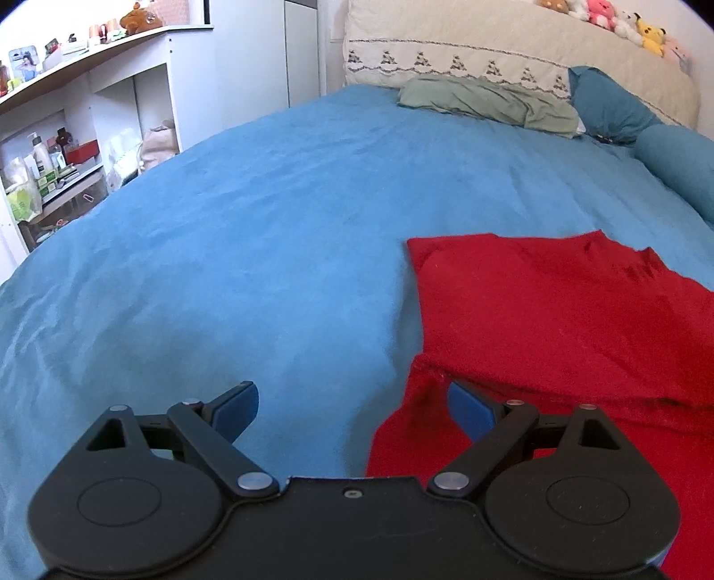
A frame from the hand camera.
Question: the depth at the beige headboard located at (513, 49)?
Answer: Around 906 mm

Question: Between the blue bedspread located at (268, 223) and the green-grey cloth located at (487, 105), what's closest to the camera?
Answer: The blue bedspread

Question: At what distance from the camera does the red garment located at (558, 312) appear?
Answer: Around 195 mm

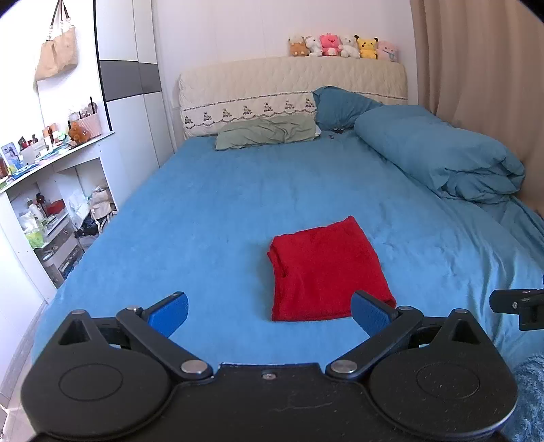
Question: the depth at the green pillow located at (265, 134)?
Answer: Around 1399 mm

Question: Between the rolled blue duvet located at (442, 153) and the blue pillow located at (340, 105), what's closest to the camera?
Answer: The rolled blue duvet

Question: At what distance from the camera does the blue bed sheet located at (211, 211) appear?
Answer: Around 790 mm

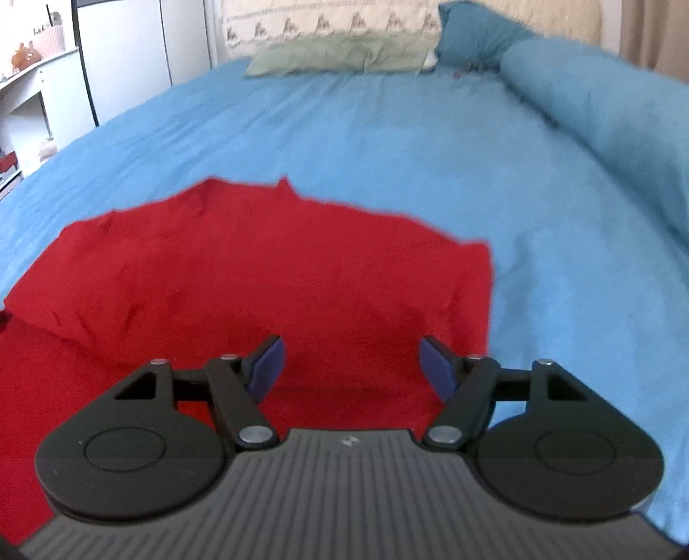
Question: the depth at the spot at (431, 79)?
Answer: Around 730 mm

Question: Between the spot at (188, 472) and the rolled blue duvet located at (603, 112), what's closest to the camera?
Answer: The spot at (188, 472)

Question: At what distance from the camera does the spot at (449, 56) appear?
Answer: Around 918 mm

